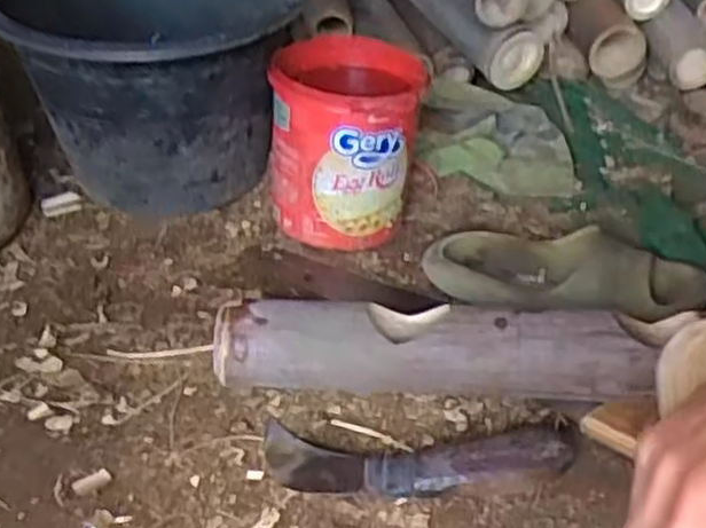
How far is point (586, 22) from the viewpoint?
1080mm

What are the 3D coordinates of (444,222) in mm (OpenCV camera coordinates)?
(92, -41, 873)

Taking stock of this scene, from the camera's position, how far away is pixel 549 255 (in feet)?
2.631

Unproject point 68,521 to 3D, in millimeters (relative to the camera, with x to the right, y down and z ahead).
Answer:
(-188, 171, 575)

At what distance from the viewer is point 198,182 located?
829 millimetres

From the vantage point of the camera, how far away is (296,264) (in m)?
0.794

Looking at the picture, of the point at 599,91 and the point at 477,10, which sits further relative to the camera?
the point at 599,91

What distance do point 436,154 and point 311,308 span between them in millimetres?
349

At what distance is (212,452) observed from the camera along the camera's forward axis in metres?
0.623

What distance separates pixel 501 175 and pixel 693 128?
0.878ft

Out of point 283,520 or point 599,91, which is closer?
point 283,520

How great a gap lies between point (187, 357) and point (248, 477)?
0.438 ft

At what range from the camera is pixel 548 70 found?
1098mm

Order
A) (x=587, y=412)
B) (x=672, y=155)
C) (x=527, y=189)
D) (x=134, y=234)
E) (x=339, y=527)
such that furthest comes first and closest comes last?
1. (x=672, y=155)
2. (x=527, y=189)
3. (x=134, y=234)
4. (x=587, y=412)
5. (x=339, y=527)

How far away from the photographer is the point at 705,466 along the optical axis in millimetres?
270

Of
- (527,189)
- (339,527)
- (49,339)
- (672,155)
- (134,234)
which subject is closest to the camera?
(339,527)

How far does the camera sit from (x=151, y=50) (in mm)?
684

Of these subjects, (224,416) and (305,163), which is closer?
(224,416)

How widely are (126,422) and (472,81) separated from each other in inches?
23.26

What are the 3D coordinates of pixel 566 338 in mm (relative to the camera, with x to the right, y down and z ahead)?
(153, 53, 612)

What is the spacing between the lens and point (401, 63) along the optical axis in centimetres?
82.7

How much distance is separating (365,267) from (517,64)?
35.3cm

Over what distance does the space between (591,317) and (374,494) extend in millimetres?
201
